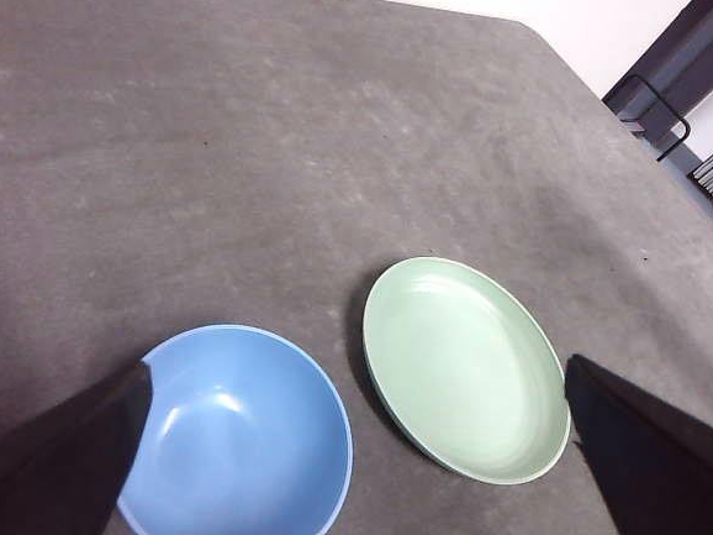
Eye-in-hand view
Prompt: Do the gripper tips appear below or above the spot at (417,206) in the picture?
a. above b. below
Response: b

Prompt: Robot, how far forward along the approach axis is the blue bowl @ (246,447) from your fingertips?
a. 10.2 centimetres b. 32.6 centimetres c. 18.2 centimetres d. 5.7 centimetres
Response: c

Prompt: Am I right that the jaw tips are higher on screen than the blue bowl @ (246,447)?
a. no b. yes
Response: b

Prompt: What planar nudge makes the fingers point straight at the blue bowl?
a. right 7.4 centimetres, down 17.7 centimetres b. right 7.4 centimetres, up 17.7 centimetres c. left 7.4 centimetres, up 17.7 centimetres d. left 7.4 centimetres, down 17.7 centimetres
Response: d

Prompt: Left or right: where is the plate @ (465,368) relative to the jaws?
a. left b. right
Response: b

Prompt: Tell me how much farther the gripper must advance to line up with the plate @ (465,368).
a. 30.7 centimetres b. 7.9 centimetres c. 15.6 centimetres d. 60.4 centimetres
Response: a

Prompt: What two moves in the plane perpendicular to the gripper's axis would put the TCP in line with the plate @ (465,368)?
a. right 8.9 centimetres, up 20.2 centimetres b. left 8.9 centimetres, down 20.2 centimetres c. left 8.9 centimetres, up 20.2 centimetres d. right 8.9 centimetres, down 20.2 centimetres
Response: d

